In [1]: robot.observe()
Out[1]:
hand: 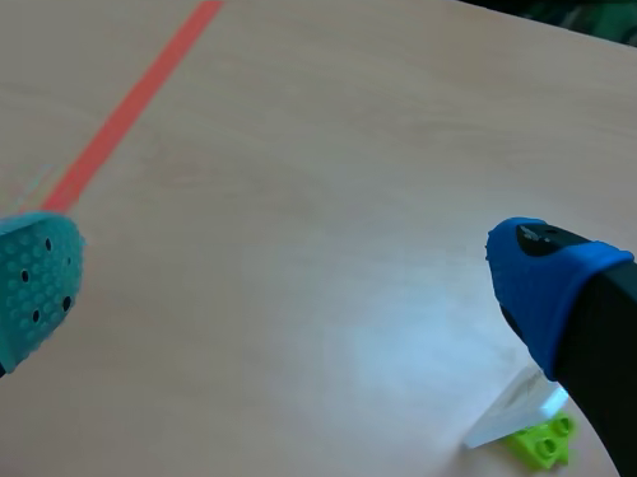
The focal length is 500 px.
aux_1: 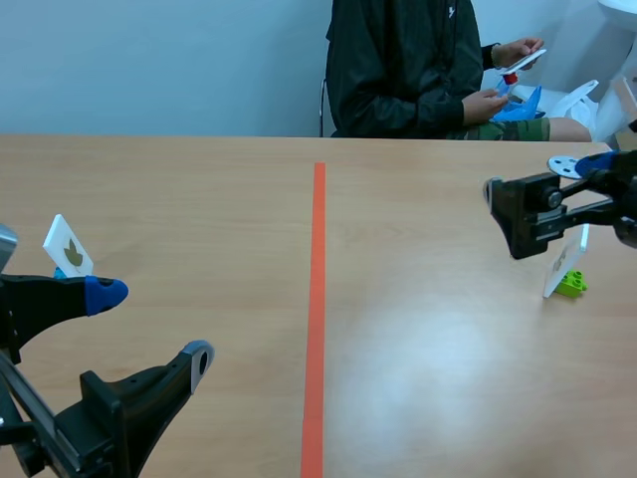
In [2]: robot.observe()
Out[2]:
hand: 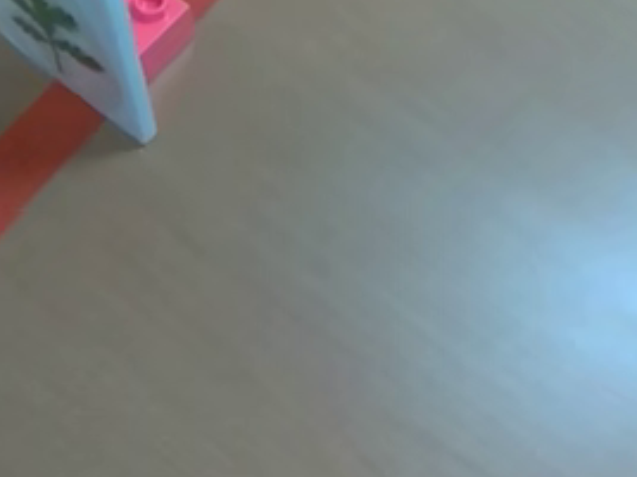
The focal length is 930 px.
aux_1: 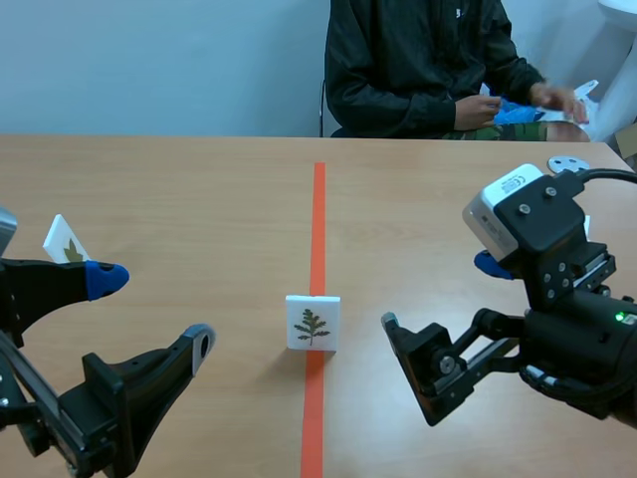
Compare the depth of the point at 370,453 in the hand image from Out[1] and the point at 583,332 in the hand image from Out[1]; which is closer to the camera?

Going with the point at 583,332 in the hand image from Out[1].

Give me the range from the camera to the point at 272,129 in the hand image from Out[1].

I'd estimate 39.6 cm.

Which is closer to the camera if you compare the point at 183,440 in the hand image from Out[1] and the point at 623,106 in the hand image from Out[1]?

The closer one is the point at 183,440 in the hand image from Out[1].

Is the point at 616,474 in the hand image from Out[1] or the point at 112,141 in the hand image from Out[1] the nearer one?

The point at 616,474 in the hand image from Out[1] is nearer the lens.

